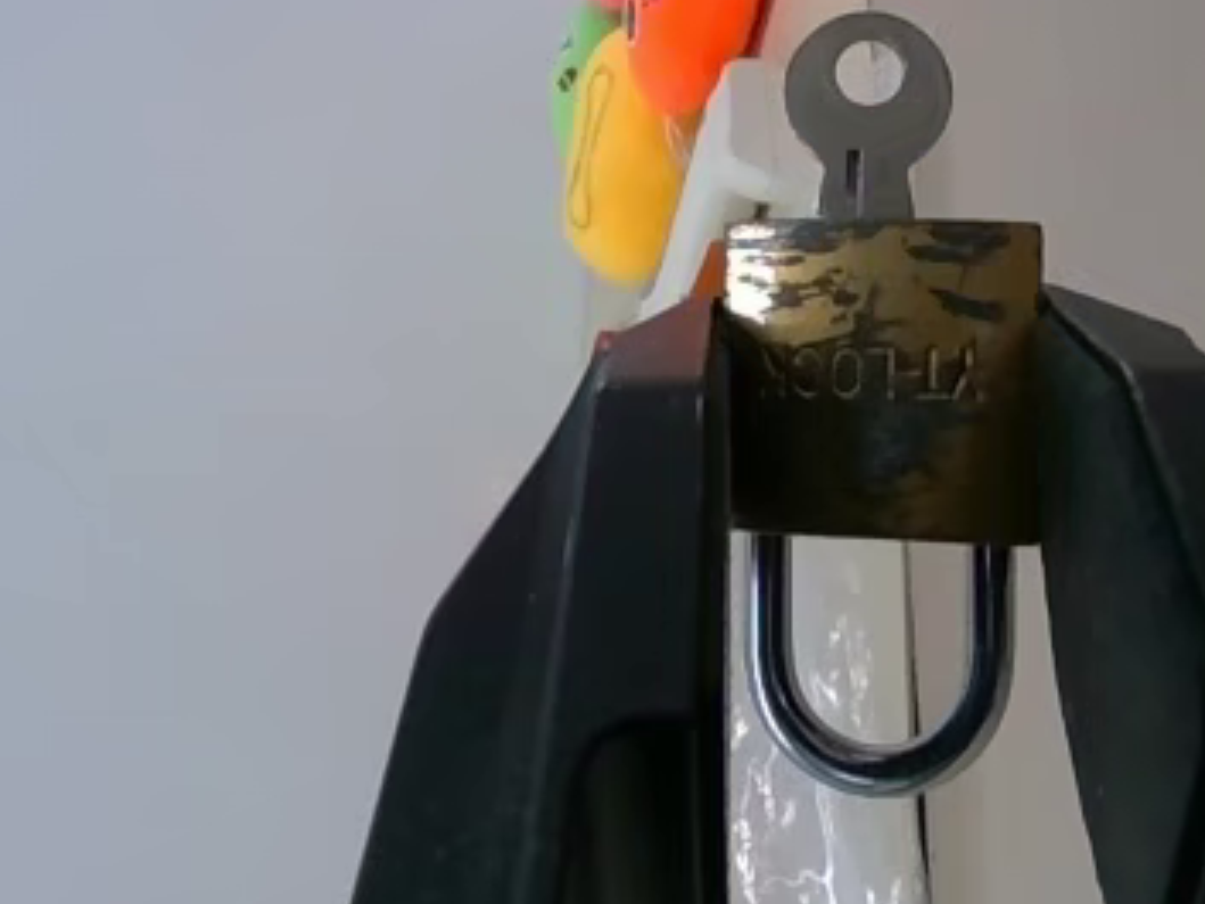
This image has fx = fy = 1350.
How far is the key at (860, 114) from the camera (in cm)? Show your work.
True size ≈ 1.2 cm
Edge pixels: (786, 114), (950, 114)
Size in pixels = 950 - 786 = 164 px
Depth = focal length * true size / size in pixels = 1350 * 1.2 / 164 = 9.9 cm
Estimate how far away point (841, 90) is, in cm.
10.1
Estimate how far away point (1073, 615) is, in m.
0.085
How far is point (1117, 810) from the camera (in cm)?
7.5
